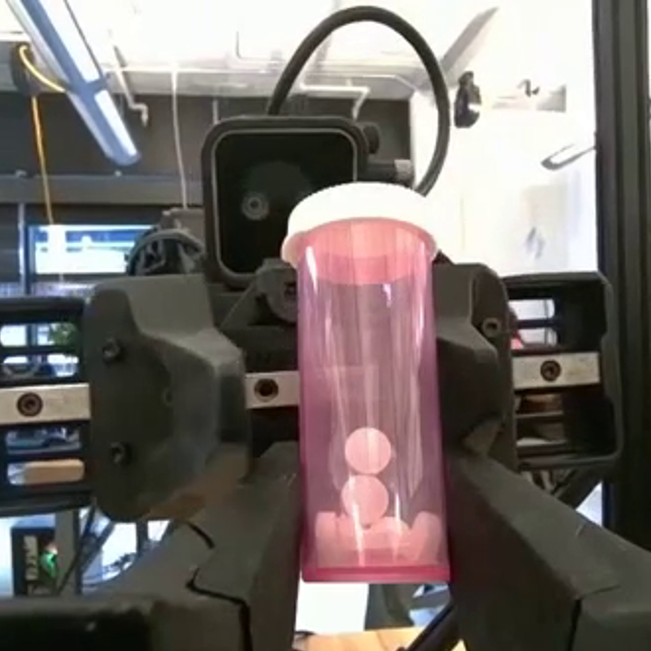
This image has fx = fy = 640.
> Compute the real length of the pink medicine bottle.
6.1 centimeters
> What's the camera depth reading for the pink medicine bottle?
9.5 centimeters
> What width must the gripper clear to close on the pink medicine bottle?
2.1 centimeters
